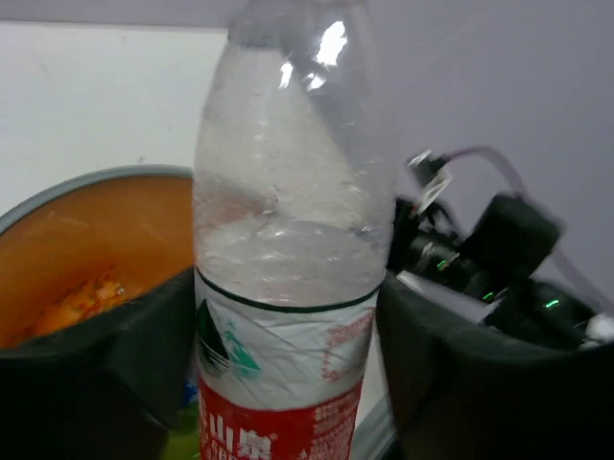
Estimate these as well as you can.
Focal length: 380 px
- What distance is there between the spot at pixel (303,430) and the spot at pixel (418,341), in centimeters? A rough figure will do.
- 5 cm
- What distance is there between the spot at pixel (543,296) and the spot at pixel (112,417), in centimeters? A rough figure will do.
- 40 cm
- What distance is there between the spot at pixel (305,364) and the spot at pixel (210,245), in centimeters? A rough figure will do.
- 5 cm
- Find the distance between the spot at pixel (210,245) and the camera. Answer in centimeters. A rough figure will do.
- 12 cm
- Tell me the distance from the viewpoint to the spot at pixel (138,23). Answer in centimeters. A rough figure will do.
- 57 cm
